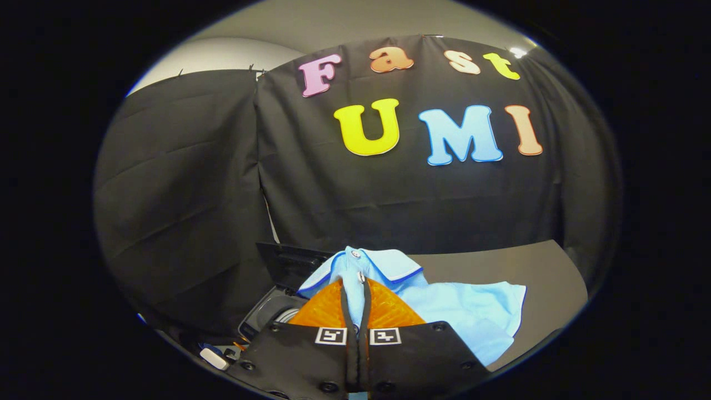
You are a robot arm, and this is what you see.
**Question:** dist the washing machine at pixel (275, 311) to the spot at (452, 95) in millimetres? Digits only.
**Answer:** 1239

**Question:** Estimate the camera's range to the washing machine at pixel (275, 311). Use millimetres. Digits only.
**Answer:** 469

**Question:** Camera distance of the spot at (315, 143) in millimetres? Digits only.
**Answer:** 868

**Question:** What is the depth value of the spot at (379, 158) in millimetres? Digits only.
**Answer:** 838

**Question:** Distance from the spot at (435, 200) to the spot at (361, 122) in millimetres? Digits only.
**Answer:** 560

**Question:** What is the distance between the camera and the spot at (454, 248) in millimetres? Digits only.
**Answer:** 845

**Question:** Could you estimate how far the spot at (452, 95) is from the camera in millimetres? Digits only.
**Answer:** 611

